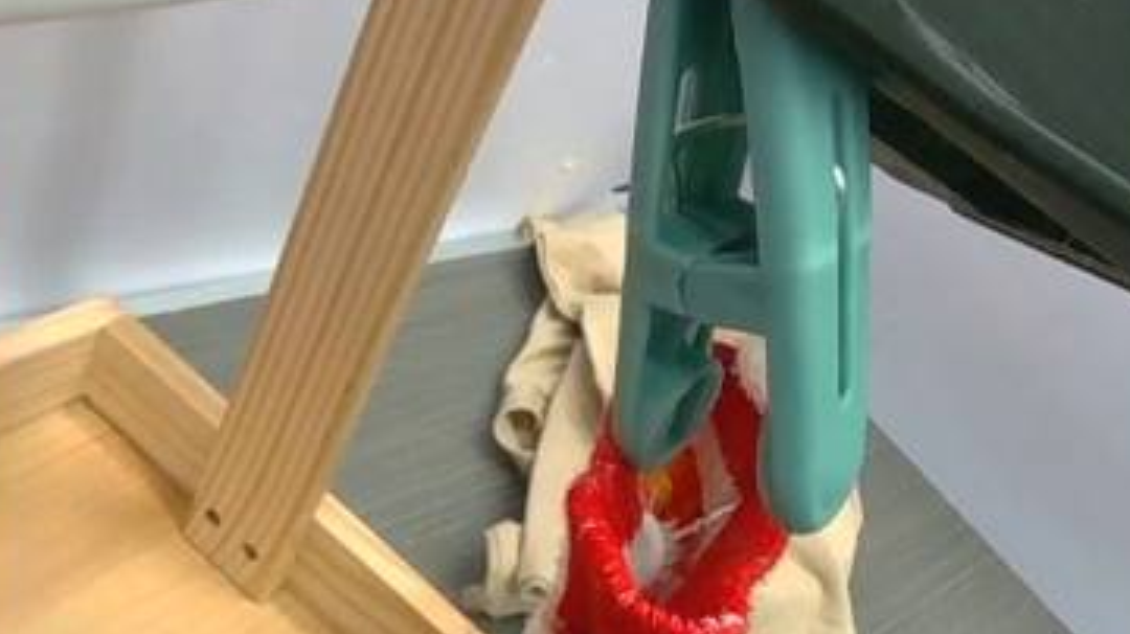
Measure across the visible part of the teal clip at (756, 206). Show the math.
Actual span ≈ 2.0 cm
Opposite edges: (633, 204), (869, 209)
Span in the image = sqrt((869 - 633)^2 + (209 - 204)^2) = 236 px
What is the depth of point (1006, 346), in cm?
85.4
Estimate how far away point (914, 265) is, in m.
0.881
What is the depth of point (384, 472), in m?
0.667
